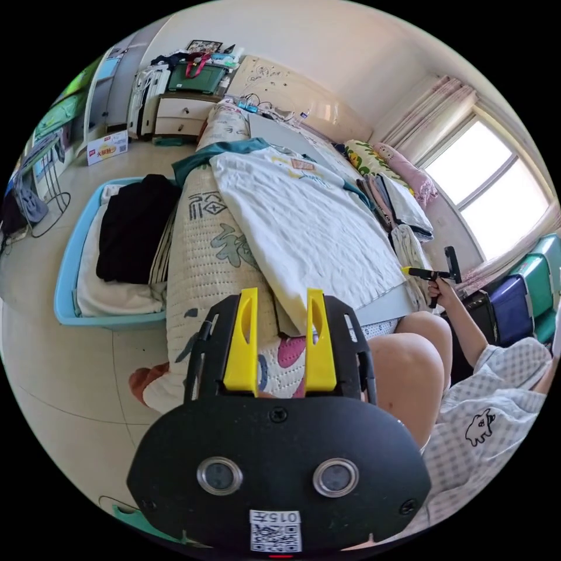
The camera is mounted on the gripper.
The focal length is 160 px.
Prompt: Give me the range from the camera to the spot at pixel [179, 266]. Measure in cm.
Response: 19.0

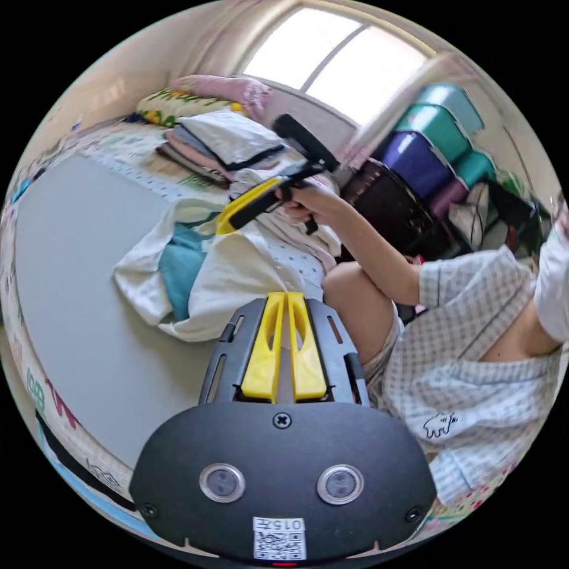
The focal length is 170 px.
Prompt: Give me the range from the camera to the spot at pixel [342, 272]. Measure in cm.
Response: 37.3

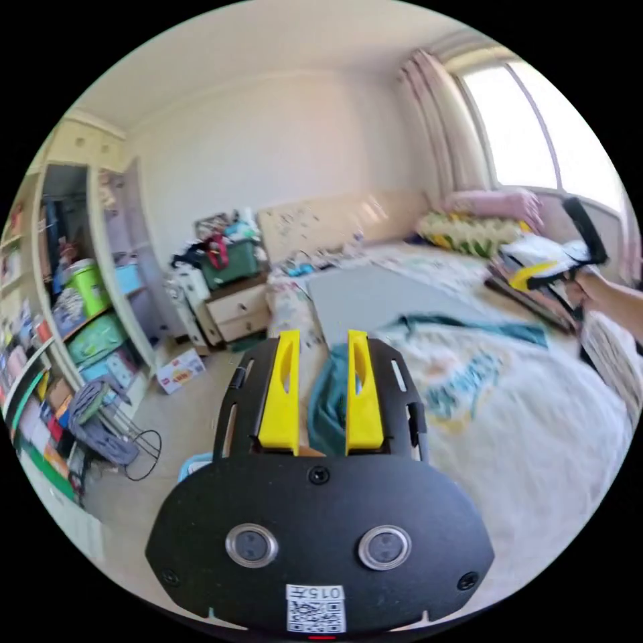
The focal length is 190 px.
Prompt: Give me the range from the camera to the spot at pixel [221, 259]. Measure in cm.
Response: 133.7

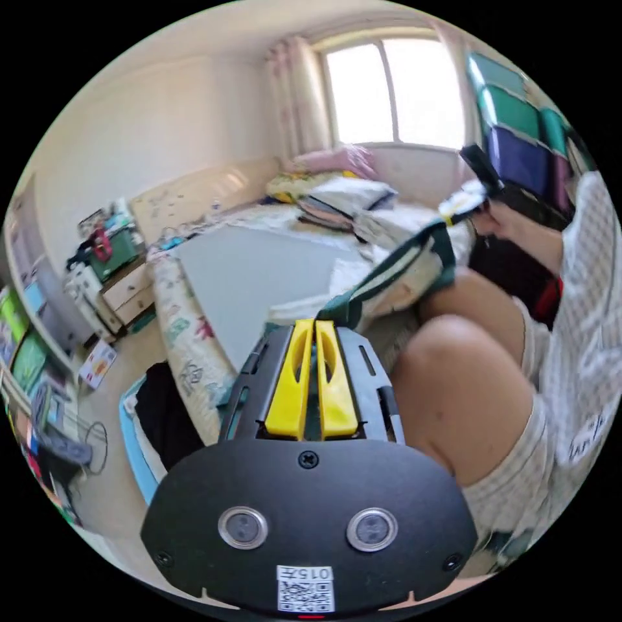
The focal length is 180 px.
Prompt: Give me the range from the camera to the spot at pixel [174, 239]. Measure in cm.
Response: 119.2

